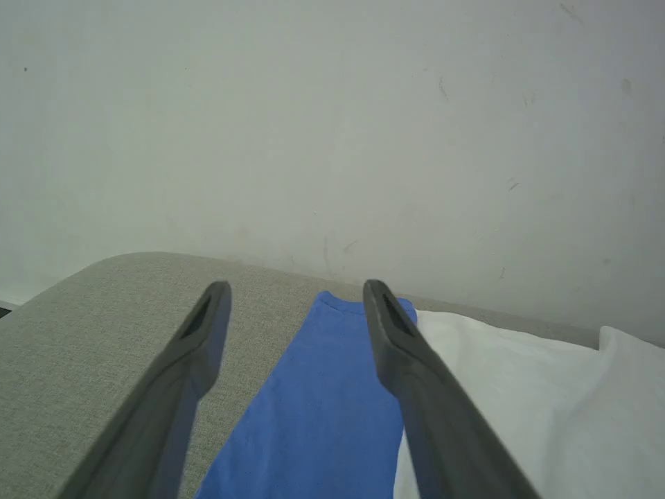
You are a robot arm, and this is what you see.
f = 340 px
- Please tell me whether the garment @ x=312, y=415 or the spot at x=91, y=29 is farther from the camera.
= spot at x=91, y=29
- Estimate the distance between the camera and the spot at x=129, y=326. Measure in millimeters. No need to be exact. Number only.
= 298
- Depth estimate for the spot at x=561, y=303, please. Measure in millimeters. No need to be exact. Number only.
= 511
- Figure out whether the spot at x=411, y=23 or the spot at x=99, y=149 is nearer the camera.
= spot at x=411, y=23
